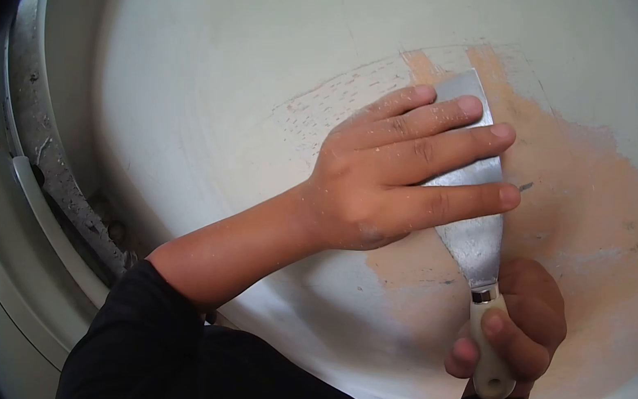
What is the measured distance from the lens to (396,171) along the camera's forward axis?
12.4 centimetres

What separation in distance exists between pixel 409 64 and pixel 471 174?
75 mm

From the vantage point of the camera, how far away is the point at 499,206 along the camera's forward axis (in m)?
0.101

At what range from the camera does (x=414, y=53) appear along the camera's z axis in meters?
0.123

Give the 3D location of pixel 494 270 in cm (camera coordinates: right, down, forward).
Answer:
(9.7, 3.9, 11.1)

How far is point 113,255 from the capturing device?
3.394 ft

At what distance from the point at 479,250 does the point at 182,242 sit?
25.6cm

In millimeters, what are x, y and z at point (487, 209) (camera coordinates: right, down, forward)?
(83, 4, 105)

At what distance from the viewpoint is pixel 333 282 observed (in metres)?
0.347

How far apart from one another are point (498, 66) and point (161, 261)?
0.320 meters

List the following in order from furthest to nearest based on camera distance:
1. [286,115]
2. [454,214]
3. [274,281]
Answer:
[274,281] > [286,115] > [454,214]

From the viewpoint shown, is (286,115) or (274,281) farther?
(274,281)

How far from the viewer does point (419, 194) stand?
0.119 meters

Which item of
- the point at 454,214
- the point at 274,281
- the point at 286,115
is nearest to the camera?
the point at 454,214

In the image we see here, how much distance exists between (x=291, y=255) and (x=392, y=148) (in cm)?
12.0

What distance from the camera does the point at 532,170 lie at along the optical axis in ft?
0.408

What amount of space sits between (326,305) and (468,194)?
1.204 feet

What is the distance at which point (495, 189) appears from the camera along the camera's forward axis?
0.338 ft

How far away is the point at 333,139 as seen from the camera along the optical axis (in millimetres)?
151

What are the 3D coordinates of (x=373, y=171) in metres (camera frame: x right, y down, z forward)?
(0.028, -0.015, 0.127)

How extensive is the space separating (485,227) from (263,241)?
0.540 feet
